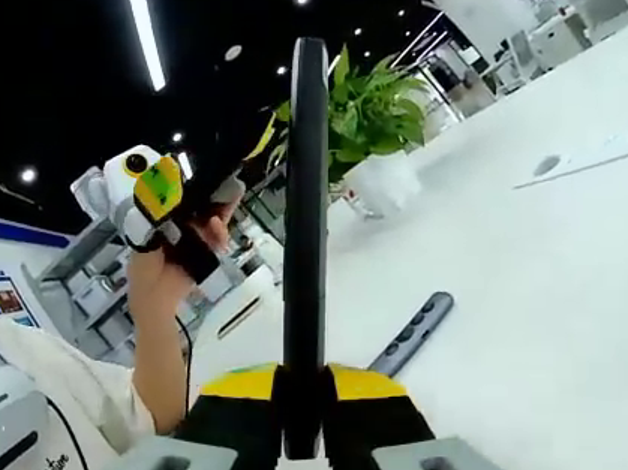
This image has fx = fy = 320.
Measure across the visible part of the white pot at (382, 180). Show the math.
Real span ≈ 13.9 cm
Edge pixels: (359, 200), (411, 166)
Span in the image = √((411 - 359)² + (200 - 166)²) = 62 px
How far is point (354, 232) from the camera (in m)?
0.798
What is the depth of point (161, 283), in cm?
32.0
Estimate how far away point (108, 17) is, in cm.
173.9
